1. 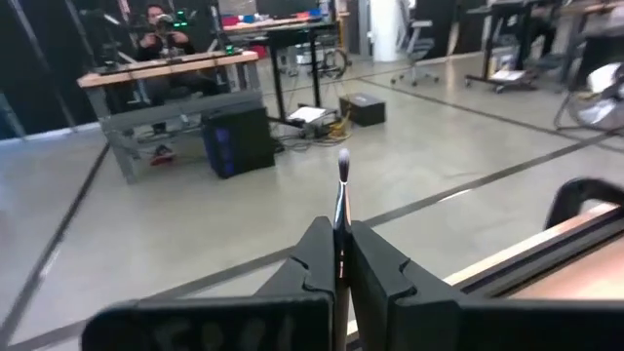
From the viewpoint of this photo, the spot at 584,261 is 0.30 metres away.
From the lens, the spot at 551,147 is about 2.31 metres away.
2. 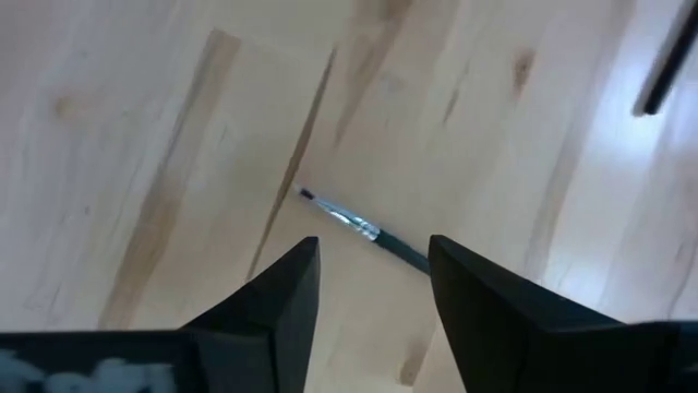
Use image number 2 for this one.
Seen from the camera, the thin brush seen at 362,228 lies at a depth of 0.15 metres.
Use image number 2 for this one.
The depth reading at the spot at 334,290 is 0.15 metres.
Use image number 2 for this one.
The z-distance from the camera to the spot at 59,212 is 0.12 metres.
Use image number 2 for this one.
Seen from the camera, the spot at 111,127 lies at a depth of 0.12 metres.
